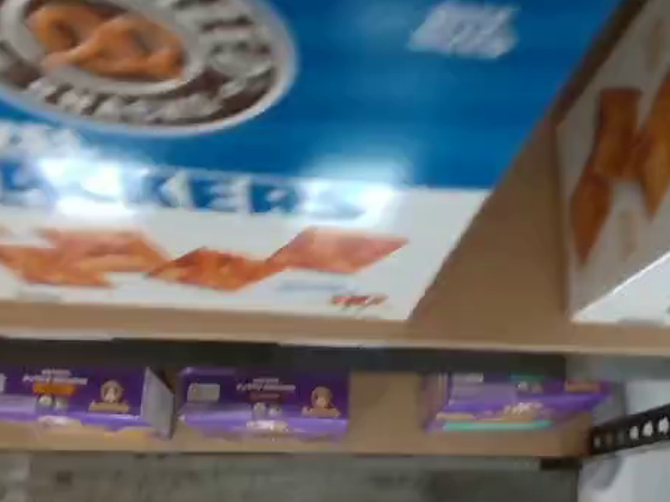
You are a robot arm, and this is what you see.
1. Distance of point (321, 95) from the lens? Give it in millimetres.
147 millimetres.
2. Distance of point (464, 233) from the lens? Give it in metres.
0.319 metres.
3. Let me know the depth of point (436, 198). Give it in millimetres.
187 millimetres.
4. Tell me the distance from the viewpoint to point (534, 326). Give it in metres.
0.311 metres.
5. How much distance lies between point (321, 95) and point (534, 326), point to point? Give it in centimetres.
18.6 centimetres.
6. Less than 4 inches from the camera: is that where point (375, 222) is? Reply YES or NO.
NO.
